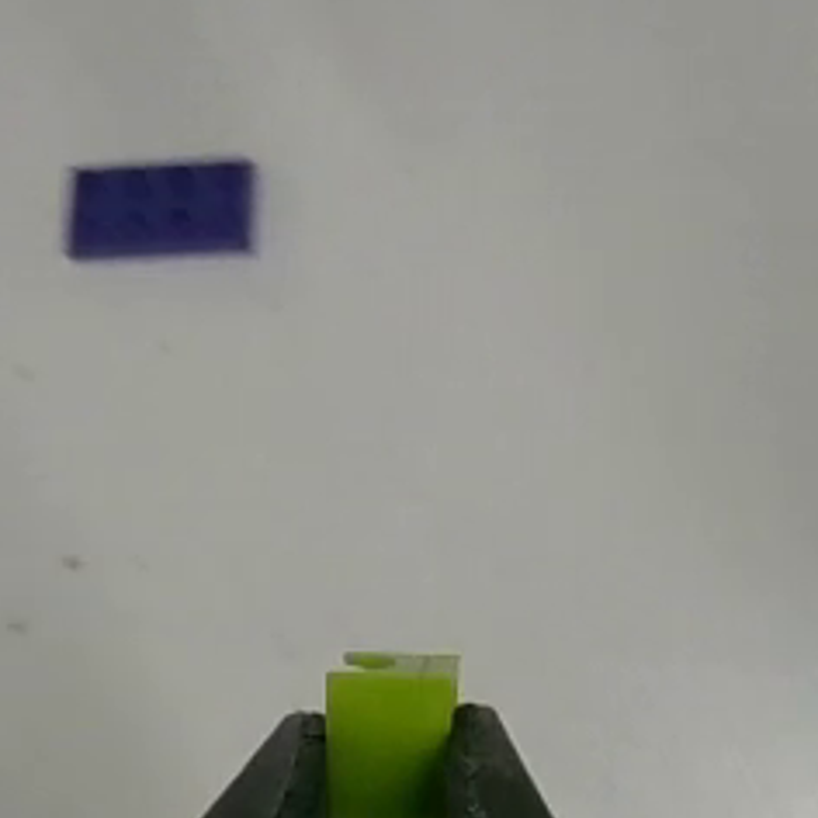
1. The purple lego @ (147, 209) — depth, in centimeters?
46.6 centimeters
